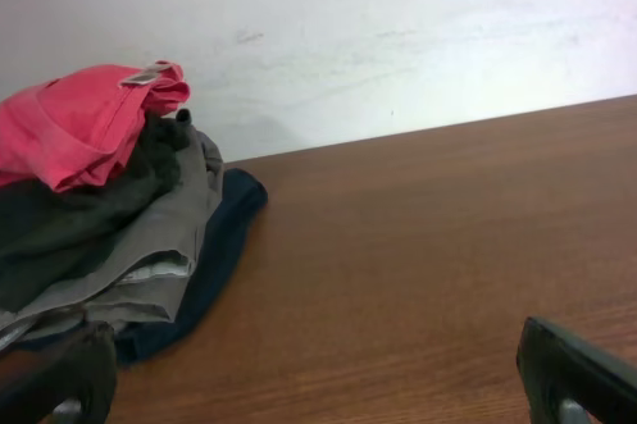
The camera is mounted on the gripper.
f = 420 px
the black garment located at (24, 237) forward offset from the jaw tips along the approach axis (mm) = 178
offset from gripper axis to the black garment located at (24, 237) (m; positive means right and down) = -0.210, 0.085
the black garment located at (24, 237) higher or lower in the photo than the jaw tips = higher
